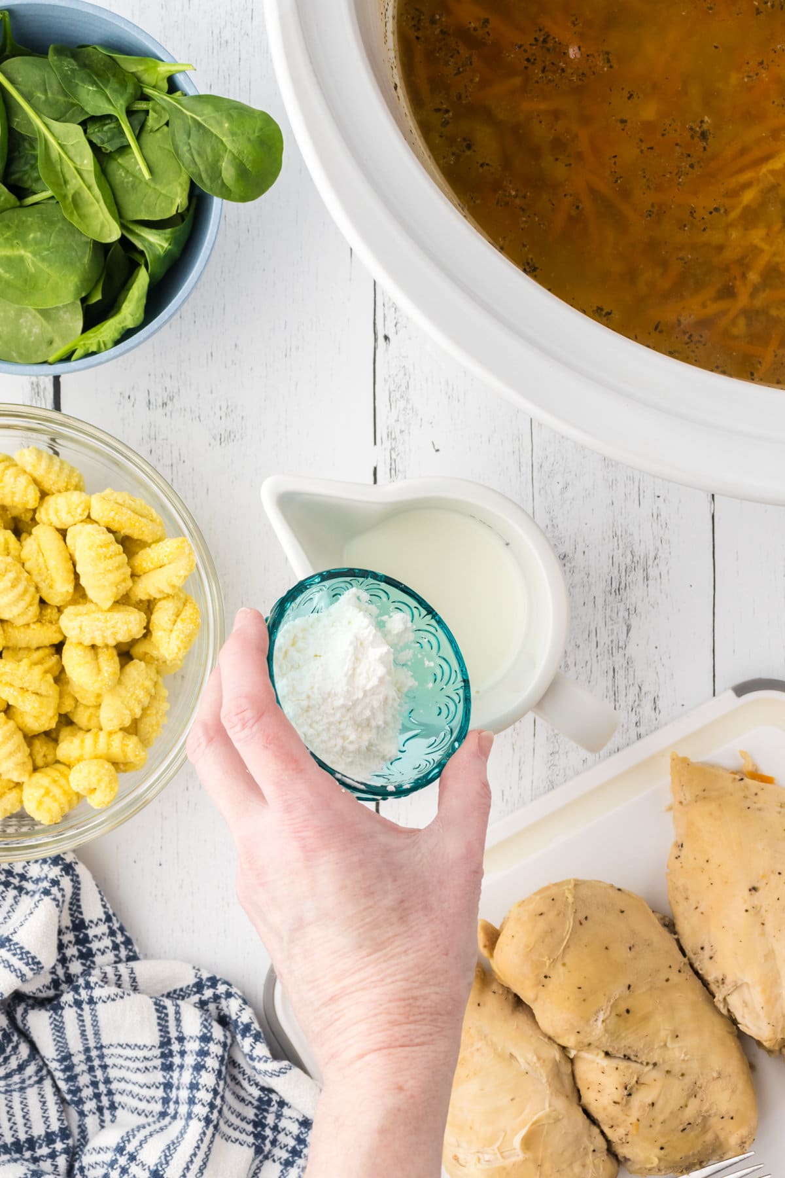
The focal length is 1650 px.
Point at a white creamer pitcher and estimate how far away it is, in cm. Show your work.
Position in the image: (537, 561)
Endpoints: (275, 476), (615, 713)
Apparent span = √((615 − 275)² + (713 − 476)²) = 414 px
Physical span ≈ 14.6 cm
Depth = focal length × physical span ÷ apparent span = 1650 × 14.6 ÷ 414 = 58.2 cm
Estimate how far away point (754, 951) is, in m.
0.582
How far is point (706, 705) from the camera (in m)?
0.625
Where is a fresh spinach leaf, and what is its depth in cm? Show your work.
Position in the image: (224, 144)
Endpoints: (145, 86), (275, 180)
Apparent span = √((275 − 145)² + (180 − 86)²) = 160 px
Physical span ≈ 5.3 cm
Depth = focal length × physical span ÷ apparent span = 1650 × 5.3 ÷ 160 = 54.7 cm
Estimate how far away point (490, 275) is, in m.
0.395
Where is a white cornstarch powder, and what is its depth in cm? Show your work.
Position in the image: (346, 683)
Endpoints: (337, 601), (356, 777)
Apparent span = √((356 − 337)² + (777 − 601)²) = 177 px
Physical span ≈ 5.7 cm
Depth = focal length × physical span ÷ apparent span = 1650 × 5.7 ÷ 177 = 53.1 cm
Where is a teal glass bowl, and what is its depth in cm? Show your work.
Position in the image: (425, 665)
Endpoints: (340, 569), (441, 769)
Apparent span = √((441 − 340)² + (769 − 569)²) = 224 px
Physical span ≈ 7.6 cm
Depth = focal length × physical span ÷ apparent span = 1650 × 7.6 ÷ 224 = 56.0 cm
